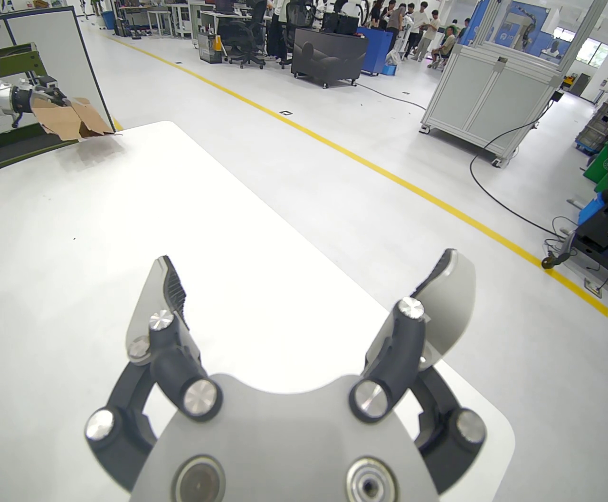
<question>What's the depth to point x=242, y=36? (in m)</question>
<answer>2.62 metres</answer>
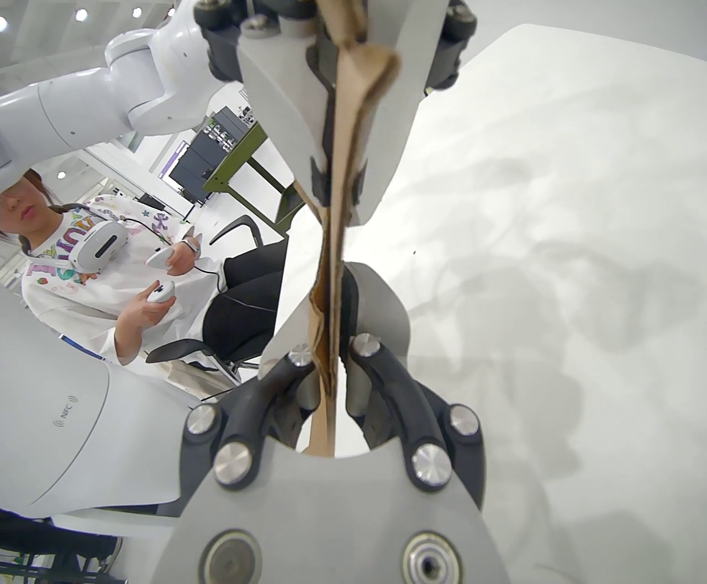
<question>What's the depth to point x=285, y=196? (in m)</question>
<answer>1.26 metres</answer>
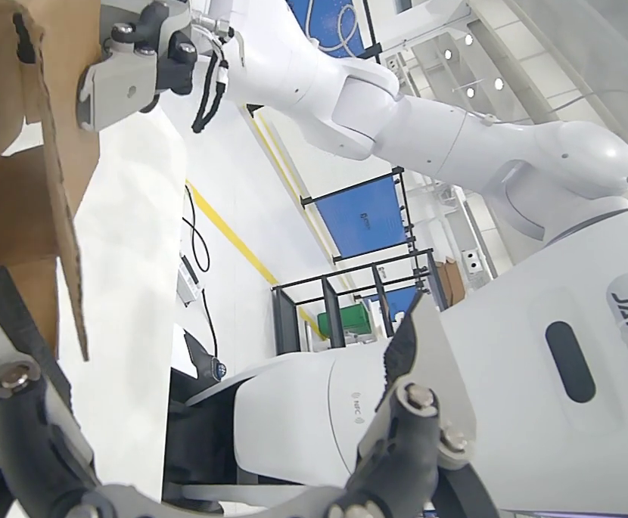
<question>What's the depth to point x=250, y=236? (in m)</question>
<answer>2.54 metres</answer>
